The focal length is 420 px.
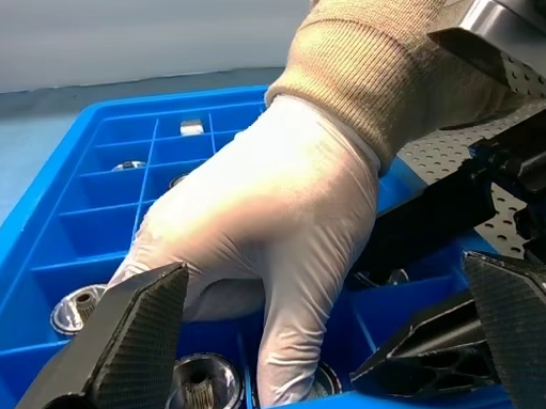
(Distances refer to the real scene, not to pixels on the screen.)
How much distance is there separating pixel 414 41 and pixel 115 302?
0.412ft

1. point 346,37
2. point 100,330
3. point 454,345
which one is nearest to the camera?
point 100,330

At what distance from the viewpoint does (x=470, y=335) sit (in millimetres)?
108

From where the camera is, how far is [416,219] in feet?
0.596

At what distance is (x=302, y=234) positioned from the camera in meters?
0.139

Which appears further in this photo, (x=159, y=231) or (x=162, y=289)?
(x=159, y=231)

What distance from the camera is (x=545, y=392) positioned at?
0.072 metres

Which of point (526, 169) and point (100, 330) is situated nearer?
point (100, 330)

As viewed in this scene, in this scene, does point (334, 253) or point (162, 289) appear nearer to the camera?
point (162, 289)

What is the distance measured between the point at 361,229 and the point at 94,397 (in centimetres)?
10.6

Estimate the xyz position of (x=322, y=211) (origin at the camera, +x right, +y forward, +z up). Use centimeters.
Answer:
(1.7, 14.1, -0.3)

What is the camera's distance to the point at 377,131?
151 millimetres

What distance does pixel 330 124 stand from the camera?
15.0cm

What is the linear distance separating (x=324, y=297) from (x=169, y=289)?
0.220ft

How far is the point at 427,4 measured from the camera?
5.58 inches

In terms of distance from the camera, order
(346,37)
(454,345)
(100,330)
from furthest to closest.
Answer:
(346,37), (454,345), (100,330)

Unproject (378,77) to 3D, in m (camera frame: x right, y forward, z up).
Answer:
(0.037, 0.146, 0.044)

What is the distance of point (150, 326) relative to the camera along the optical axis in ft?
0.266

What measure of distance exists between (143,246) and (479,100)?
0.462 ft

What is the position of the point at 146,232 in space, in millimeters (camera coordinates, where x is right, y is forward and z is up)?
(-44, 151, -10)

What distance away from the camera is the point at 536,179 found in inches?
5.40

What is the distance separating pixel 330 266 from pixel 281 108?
0.060 meters

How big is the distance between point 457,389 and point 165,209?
109 millimetres
